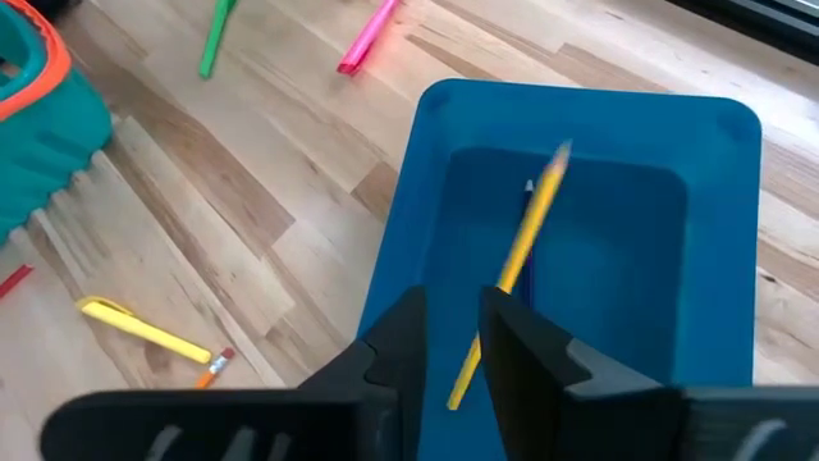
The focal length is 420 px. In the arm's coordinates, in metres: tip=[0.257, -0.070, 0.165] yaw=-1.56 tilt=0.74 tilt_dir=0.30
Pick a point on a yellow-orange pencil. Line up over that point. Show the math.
Yellow-orange pencil: at (512, 272)
Where the gripper would land: (504, 349)
Offset right in the picture ≈ 0.010 m
Offset up in the picture ≈ 0.050 m
Picture right, in the arm's axes = (cos(yaw), sin(yaw)) = (cos(-1.56), sin(-1.56)) = (0.011, -1.000)
Picture up, in the arm's axes = (-sin(yaw), cos(yaw)) = (1.000, 0.011)
Move = offset right × picture right + offset up × picture up = 0.010 × (0.011, -1.000) + 0.050 × (1.000, 0.011) = (0.050, -0.009) m
Target = tip + move = (0.257, -0.070) + (0.050, -0.009) = (0.307, -0.079) m
Distance to move = √(0.050² + (-0.009)²) = 0.051 m
Lined up before moving (within 0.02 m)? 0.051 ≥ 0.02, so no
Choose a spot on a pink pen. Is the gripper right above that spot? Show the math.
Pink pen: at (367, 37)
Where the gripper would land: (504, 349)
Offset right in the picture ≈ -0.097 m
Offset up in the picture ≈ 0.262 m
Picture right, in the arm's axes = (cos(yaw), sin(yaw)) = (cos(-1.56), sin(-1.56)) = (0.011, -1.000)
Picture up, in the arm's axes = (-sin(yaw), cos(yaw)) = (1.000, 0.011)
Move = offset right × picture right + offset up × picture up = -0.097 × (0.011, -1.000) + 0.262 × (1.000, 0.011) = (0.261, 0.100) m
Target = tip + move = (0.257, -0.070) + (0.261, 0.100) = (0.518, 0.030) m
Distance to move = √(0.261² + 0.100²) = 0.280 m
Lined up (within 0.02 m)? 0.280 ≥ 0.02, so no
